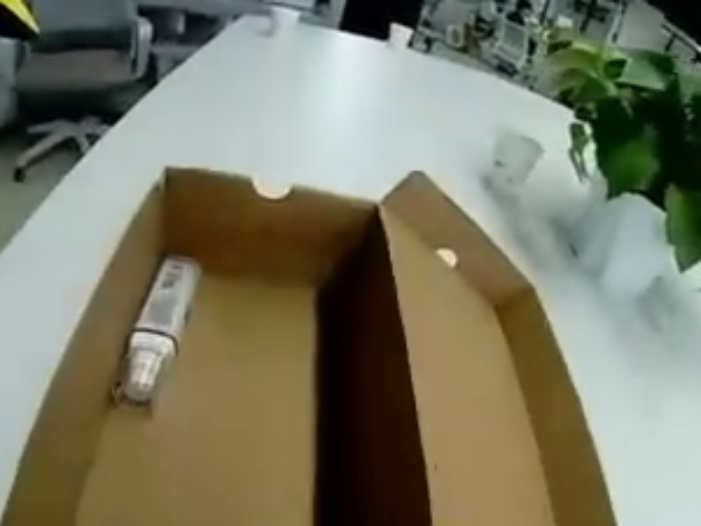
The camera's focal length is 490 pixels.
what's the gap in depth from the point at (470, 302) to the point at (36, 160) around 1.356 meters
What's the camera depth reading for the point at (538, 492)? around 0.273 meters
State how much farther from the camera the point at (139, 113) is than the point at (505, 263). around 0.202 meters
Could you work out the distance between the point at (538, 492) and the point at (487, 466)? around 0.074 meters
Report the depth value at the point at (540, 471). around 0.293 meters
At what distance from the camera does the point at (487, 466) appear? around 0.233 meters
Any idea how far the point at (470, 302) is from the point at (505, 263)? around 0.053 meters
